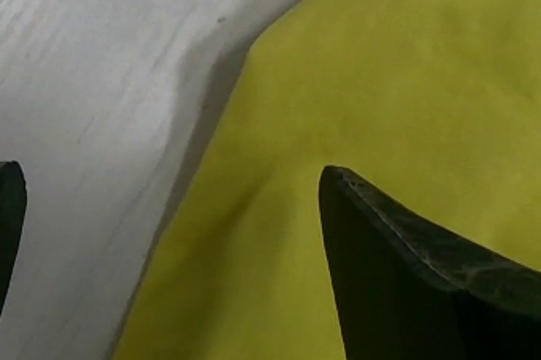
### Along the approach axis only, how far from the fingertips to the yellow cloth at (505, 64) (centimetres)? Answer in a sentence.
In the pointing direction, the distance still to close between the jaws and the yellow cloth at (505, 64) is 4 centimetres.

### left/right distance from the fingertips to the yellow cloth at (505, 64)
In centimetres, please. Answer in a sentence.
Taken left-right from the claw, the yellow cloth at (505, 64) is located 10 centimetres right.

